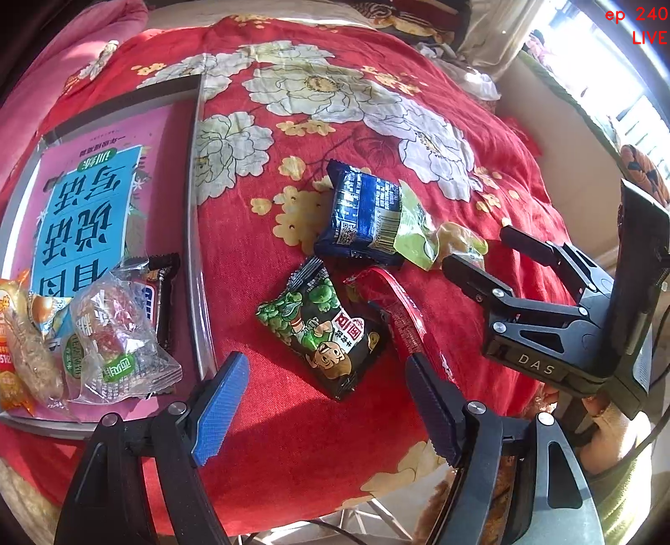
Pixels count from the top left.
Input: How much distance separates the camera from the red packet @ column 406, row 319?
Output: 14cm.
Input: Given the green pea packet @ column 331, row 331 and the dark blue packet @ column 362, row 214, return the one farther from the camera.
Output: The dark blue packet.
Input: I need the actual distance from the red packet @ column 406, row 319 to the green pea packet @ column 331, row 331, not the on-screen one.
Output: 4cm.
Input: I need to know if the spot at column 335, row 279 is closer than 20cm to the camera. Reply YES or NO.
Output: YES.
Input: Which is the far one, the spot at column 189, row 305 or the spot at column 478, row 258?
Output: The spot at column 478, row 258.
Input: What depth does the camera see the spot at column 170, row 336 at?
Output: 12cm.
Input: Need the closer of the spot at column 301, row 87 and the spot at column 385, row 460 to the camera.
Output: The spot at column 385, row 460.
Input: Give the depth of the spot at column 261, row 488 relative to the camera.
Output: 11cm.
